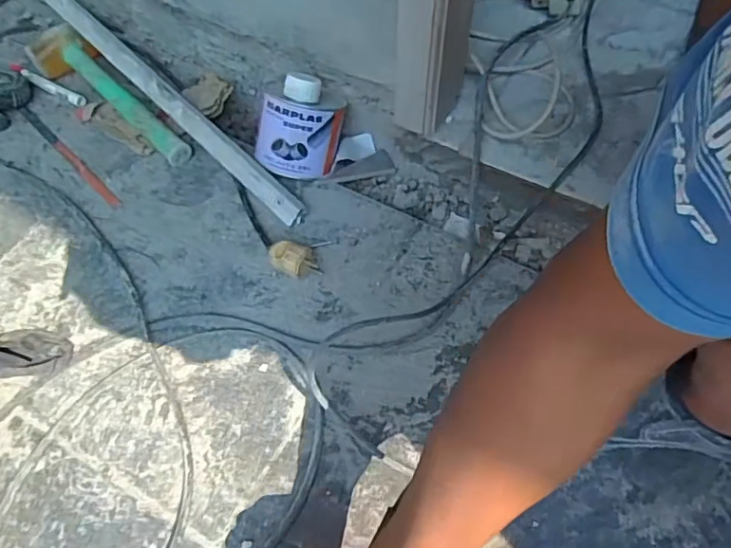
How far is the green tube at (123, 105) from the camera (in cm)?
74.6
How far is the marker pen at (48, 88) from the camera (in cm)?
79.0
